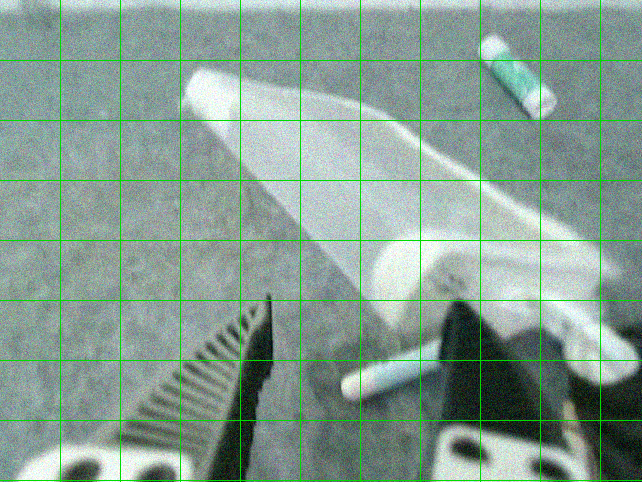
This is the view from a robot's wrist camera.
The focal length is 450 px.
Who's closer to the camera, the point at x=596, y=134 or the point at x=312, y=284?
The point at x=312, y=284
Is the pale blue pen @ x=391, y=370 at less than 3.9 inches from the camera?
No
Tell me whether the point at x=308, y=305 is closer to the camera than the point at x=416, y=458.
No
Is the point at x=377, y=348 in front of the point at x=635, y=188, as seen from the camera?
Yes
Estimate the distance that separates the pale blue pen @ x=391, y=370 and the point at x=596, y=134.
8.1 inches
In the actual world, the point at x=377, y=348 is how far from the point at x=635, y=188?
7.0 inches
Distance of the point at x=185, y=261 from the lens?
9.5 inches
